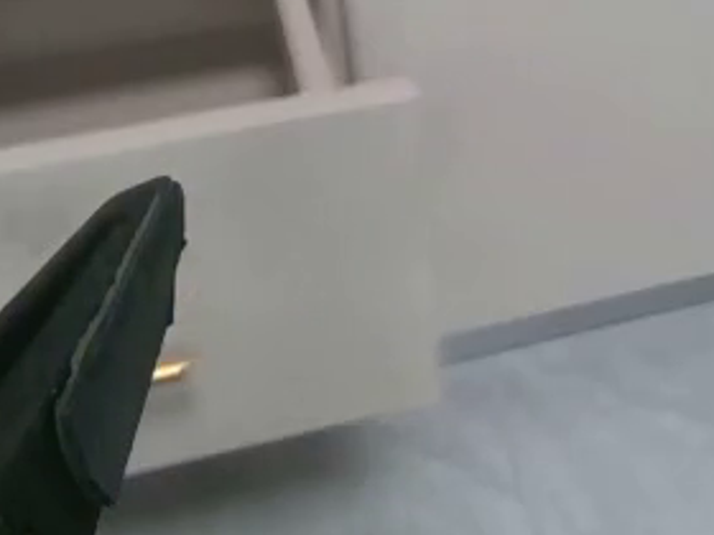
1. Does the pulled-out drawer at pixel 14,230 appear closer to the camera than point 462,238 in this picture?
Yes.
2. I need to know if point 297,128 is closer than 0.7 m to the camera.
Yes.
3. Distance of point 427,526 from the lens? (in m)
0.641 m.
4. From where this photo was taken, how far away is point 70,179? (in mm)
300 mm.
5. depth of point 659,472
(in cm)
64.6 cm.
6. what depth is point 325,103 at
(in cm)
30.4 cm.
